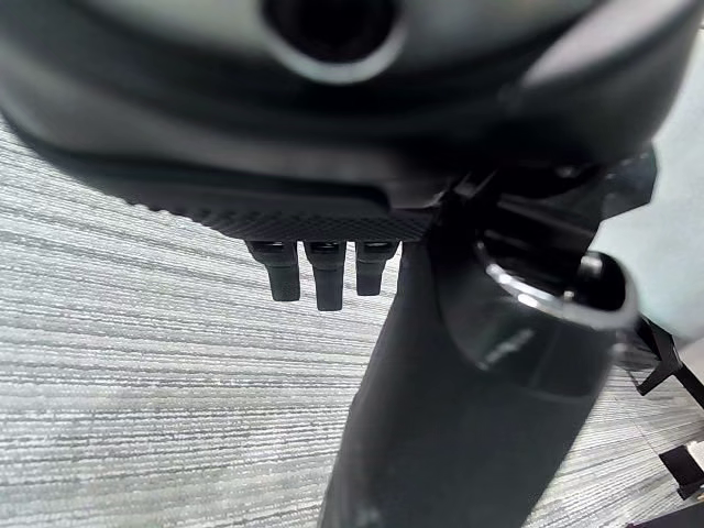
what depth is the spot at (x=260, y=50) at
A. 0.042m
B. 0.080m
A
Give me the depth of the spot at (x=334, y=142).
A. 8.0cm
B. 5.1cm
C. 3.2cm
B
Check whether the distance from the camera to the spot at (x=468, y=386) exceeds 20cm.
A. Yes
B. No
B
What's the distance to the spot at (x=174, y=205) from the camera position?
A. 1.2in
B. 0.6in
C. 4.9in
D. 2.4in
D
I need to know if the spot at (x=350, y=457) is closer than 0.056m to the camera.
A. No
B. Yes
A
